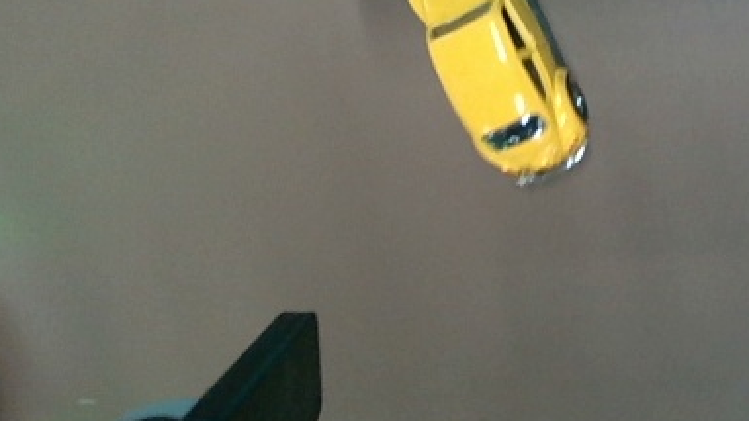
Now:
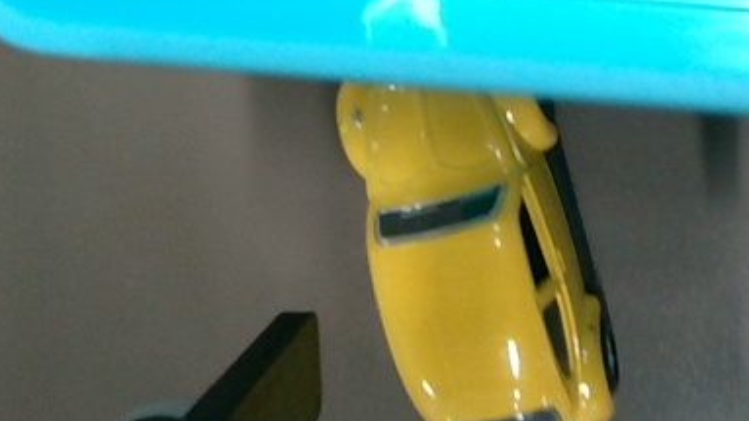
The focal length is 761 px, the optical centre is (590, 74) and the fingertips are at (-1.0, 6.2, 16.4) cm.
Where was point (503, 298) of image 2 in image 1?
[499, 56]
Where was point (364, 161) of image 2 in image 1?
[420, 8]
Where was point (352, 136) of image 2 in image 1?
out of view
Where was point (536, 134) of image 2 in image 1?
out of view
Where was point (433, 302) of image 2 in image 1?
[462, 62]
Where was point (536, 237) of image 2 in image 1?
[515, 26]
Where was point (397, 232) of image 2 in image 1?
[442, 33]
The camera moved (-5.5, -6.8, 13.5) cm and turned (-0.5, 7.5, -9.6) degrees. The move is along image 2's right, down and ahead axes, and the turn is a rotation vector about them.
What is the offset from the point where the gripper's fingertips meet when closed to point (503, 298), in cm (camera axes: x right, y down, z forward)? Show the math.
Same point in image 1: (499, 56)
Lens distortion: small
Without the rotation = (499, 56) rotated by (0.5, -7.5, 9.6) degrees = (401, 25)
Disparity in y = 25 - 298 = -273 px
Pixels from centre = 25 - 74 = -49 px
Depth = (focal length * move down - pixels from centre * move ahead) / disparity = (761 * (-6.8) - (-49) * 13.5) / (-273) = (-5174.8 - (-661.5)) / (-273) = -4513.3 / (-273) = 16.5 cm
Right of the camera = (x - centre x) * depth / focal length = (503 - 590) * 16.5 / 761 = -1.9 cm
Down from the camera = (y - centre y) * depth / focal length = (298 - 74) * 16.5 / 761 = 4.9 cm
Offset = (right, down, depth) - fingertips = (-1.9, 4.9, 16.5) - (-1.0, 6.2, 16.4) = (-0.9, -1.3, 0.1) cm
Between the fingers? maybe
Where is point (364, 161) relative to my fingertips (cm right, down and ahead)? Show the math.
Same point in image 1: (420, 8)
Lens distortion: small
Without the rotation = (420, 8) rotated by (0.5, -7.5, 9.6) degrees = (327, -38)
Disparity in y = -38 - 161 = -199 px
Pixels from centre = -38 - 74 = -112 px
Depth = (focal length * move down - pixels from centre * move ahead) / disparity = (761 * (-6.8) - (-112) * 13.5) / (-199) = (-5174.8 - (-1512)) / (-199) = -3662.8 / (-199) = 18.4 cm
Right of the camera = (x - centre x) * depth / focal length = (364 - 590) * 18.4 / 761 = -5.5 cm
Down from the camera = (y - centre y) * depth / focal length = (161 - 74) * 18.4 / 761 = 2.1 cm
Offset = (right, down, depth) - fingertips = (-5.5, 2.1, 18.4) - (-1.0, 6.2, 16.4) = (-4.5, -4.1, 2.0) cm
Between the fingers? no
